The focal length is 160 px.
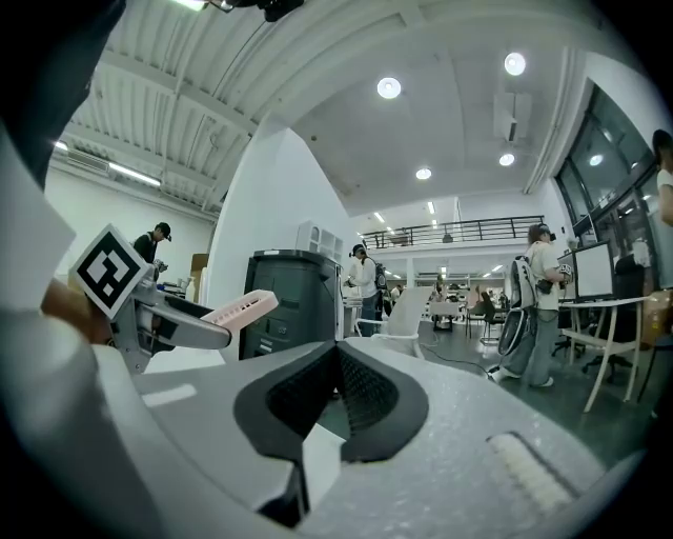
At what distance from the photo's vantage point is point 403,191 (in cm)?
561.4

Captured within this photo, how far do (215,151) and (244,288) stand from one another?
2312 millimetres

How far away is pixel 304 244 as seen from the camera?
2.466 metres

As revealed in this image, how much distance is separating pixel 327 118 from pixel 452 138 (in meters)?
3.669

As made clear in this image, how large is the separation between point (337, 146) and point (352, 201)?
247.5 cm

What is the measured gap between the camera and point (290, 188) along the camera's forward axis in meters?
2.384

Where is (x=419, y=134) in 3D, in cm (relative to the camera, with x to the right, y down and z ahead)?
(236.2, -381.1, 352.6)

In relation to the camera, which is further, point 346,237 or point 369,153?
point 369,153

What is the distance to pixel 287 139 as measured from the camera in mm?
2260

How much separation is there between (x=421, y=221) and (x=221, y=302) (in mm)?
7444

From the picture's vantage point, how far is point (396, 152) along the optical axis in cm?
428.4

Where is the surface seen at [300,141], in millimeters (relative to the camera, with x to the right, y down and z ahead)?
(-704, -2380, 2555)

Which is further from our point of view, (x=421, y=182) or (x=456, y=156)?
(x=421, y=182)

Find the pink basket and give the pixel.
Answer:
(241, 308)

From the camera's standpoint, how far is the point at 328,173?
553.7 cm

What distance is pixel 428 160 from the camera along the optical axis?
4.257 m

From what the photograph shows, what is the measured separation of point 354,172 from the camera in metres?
5.344

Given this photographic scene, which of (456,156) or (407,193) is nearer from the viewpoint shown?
(456,156)
